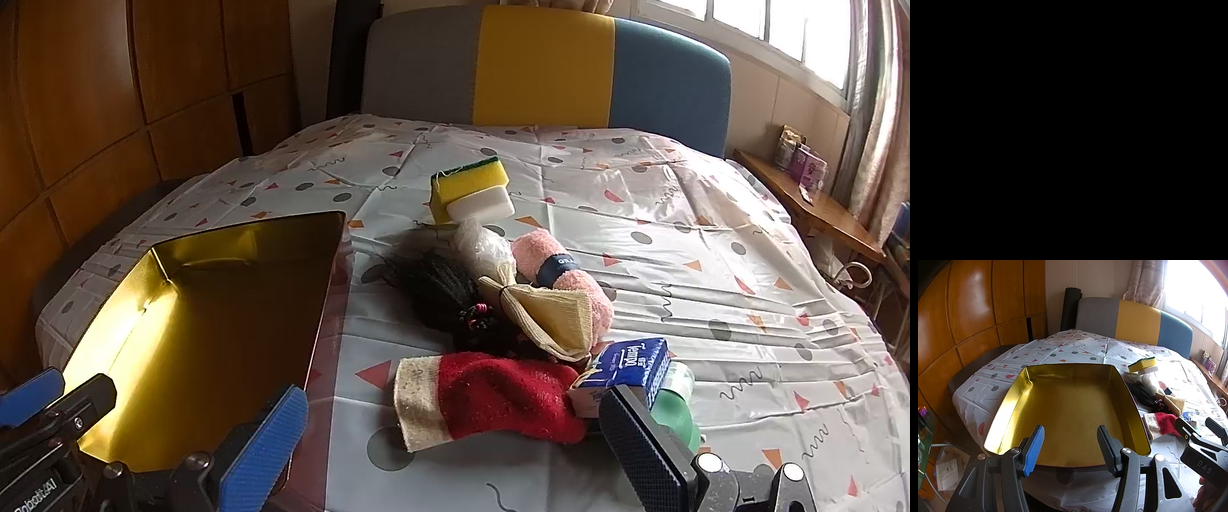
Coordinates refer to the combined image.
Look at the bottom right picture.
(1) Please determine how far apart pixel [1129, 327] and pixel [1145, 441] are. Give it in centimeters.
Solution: 95.6 centimeters.
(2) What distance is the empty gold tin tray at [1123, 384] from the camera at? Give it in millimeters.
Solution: 263 millimeters.
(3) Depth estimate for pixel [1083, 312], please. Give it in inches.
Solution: 34.8 inches.
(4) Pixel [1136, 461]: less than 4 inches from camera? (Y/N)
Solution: Y.
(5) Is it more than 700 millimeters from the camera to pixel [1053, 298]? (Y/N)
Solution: Y.
